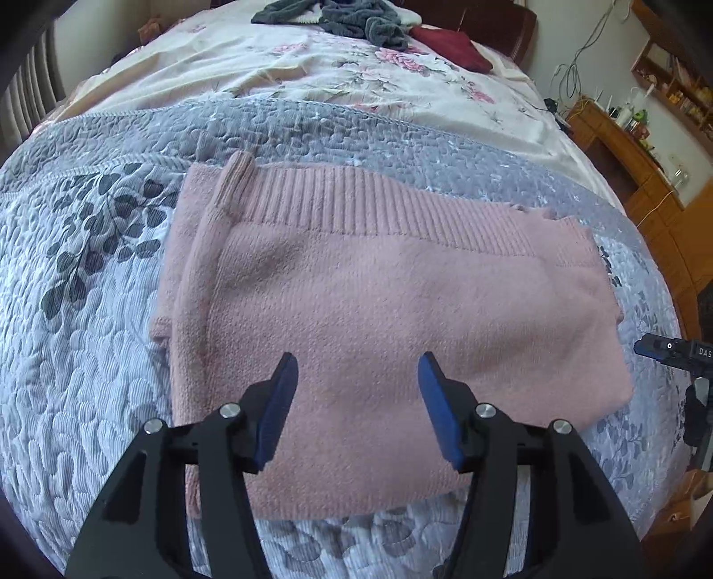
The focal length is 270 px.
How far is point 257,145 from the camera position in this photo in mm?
252

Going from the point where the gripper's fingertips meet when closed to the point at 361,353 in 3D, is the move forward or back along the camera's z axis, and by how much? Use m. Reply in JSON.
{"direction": "forward", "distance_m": 0.034}

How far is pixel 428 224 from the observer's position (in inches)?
8.86

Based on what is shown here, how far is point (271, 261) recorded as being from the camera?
167 mm

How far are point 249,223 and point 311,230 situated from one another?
0.04 meters

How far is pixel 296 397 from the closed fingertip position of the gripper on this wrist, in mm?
44

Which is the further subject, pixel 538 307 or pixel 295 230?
pixel 538 307

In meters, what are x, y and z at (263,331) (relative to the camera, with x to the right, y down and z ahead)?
(-0.054, 0.022, 0.150)

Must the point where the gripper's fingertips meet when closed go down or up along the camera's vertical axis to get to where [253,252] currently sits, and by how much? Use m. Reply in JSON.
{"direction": "up", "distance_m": 0.060}

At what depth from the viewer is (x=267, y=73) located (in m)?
0.32

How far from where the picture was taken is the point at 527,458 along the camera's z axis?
61 millimetres

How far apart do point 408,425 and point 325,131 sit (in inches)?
12.76

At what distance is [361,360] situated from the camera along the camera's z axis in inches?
6.44

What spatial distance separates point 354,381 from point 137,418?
0.447ft

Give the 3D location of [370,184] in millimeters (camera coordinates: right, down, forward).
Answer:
(10, -93, 222)

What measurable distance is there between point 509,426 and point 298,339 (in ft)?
0.40

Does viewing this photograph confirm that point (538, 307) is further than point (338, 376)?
Yes

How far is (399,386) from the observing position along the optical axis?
16.3 cm

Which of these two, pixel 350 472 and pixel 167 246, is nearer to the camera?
pixel 350 472

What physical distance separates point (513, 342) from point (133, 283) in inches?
11.68

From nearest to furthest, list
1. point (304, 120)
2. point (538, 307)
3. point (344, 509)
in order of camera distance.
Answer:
1. point (344, 509)
2. point (538, 307)
3. point (304, 120)

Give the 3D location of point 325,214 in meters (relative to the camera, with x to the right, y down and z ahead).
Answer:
(-0.025, -0.059, 0.199)

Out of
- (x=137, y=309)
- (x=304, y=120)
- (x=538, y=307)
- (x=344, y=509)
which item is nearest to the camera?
(x=344, y=509)

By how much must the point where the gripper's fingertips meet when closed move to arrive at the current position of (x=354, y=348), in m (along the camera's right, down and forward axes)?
(-0.002, -0.001, 0.035)

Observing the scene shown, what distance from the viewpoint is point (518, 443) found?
0.207ft

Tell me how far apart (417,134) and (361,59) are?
0.35 metres

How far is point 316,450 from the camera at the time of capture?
130 mm
